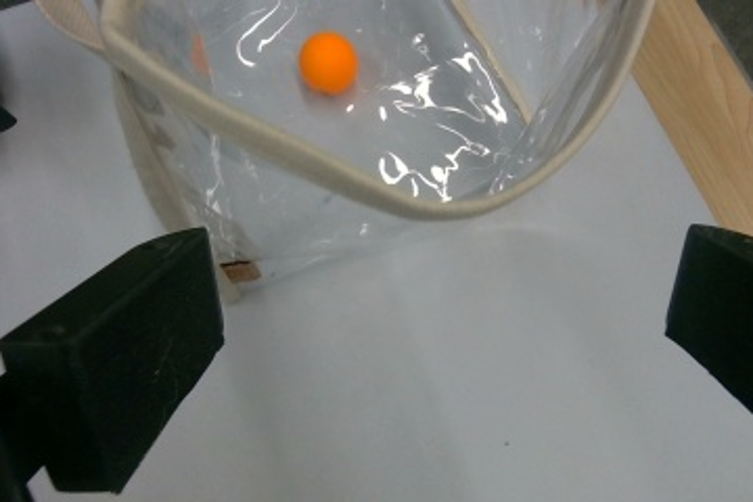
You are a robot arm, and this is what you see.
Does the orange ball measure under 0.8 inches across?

No.

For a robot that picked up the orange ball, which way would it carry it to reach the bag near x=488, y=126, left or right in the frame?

right

